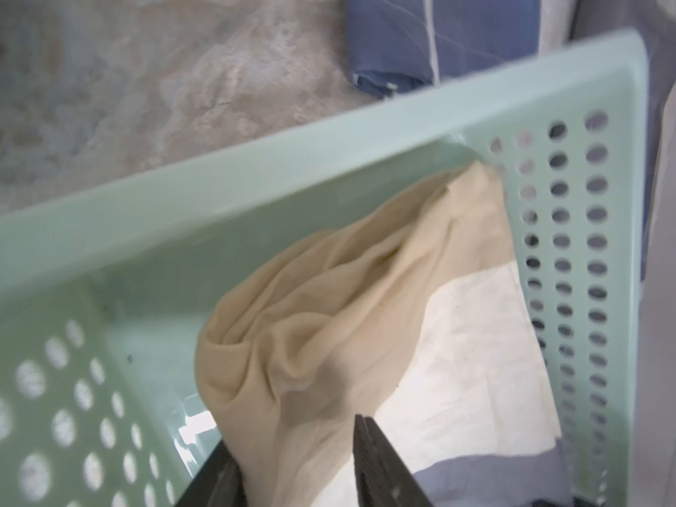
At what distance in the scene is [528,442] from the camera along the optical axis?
0.637ft

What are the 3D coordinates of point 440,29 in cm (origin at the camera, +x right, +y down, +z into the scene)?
(5.4, -11.2, 16.1)

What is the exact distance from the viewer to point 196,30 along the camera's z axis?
0.375 ft

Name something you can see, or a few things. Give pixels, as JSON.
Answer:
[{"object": "basket", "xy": [217, 197]}, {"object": "pillowcase", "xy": [350, 308]}]

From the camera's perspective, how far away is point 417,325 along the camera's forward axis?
0.434 feet

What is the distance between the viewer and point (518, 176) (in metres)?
0.15

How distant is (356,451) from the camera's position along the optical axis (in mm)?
87

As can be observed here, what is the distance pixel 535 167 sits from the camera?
14.9 centimetres

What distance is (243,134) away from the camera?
0.420 ft

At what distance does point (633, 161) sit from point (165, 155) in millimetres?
186

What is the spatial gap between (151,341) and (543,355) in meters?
0.23

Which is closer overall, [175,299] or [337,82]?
[175,299]

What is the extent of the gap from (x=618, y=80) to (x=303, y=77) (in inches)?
4.79

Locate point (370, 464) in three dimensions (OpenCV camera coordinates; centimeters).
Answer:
(0.8, 4.9, 7.1)

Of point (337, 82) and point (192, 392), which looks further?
point (337, 82)

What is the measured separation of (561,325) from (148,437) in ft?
0.74

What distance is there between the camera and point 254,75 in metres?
0.13

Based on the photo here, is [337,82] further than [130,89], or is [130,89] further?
[337,82]
